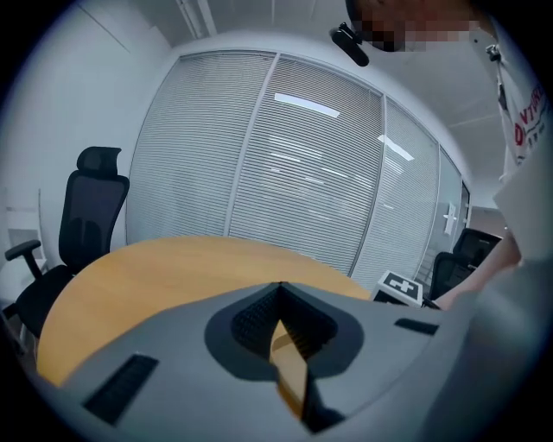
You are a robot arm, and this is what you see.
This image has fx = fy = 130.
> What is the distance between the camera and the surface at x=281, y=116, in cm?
73.9 cm
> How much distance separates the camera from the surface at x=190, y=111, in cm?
67.8 cm
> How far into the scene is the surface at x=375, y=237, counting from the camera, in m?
0.913 m
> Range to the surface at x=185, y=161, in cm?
74.1 cm
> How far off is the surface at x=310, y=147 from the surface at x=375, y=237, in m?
0.865 m
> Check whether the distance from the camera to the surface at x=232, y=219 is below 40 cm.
No
